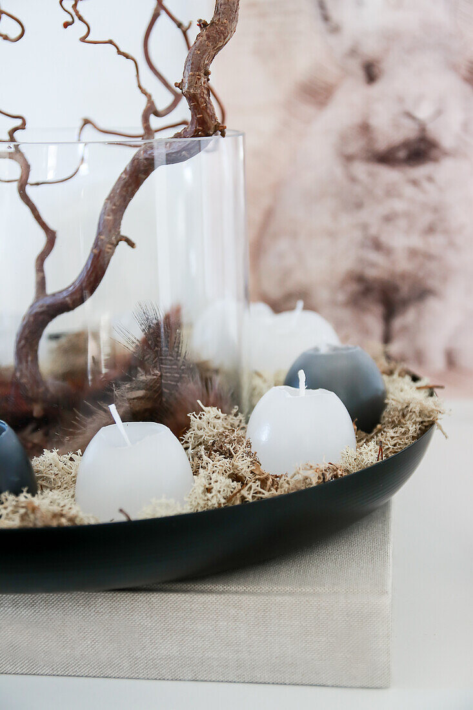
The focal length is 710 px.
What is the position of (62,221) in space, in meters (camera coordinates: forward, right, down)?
(0.43, -0.10, -0.08)

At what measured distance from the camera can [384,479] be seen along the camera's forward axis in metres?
0.41

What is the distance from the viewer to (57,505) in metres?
0.38

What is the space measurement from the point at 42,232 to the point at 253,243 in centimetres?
66

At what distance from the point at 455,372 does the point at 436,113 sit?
365mm

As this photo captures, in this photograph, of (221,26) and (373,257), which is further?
(373,257)

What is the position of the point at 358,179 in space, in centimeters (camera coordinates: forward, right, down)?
(102, 17, -25)

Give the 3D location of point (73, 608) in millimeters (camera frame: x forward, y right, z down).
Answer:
(367, -84, 131)

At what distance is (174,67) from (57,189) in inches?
22.7

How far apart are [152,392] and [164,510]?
12 cm

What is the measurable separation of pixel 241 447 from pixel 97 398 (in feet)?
0.31

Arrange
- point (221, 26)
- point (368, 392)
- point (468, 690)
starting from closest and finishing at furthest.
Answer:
point (468, 690) < point (221, 26) < point (368, 392)

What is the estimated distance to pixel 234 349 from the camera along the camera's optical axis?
510mm

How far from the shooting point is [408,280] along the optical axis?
1.03m

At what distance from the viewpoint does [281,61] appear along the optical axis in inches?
38.8

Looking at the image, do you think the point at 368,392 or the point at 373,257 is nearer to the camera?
the point at 368,392

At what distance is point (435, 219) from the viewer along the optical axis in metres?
1.01

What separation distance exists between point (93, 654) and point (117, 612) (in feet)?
0.09

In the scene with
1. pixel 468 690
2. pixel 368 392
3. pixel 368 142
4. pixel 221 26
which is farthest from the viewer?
pixel 368 142

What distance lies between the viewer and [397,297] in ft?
3.39

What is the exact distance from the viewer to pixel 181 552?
1.11 ft

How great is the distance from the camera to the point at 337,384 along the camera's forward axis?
50 centimetres
